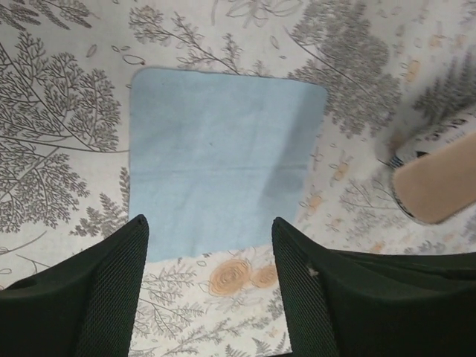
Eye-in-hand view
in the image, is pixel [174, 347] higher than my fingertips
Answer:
No.
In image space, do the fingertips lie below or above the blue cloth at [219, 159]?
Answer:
The fingertips appear below the blue cloth at [219, 159] in the photo.
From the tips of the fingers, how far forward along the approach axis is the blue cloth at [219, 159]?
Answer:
Looks like 70 mm.
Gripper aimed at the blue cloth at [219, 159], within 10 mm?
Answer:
no
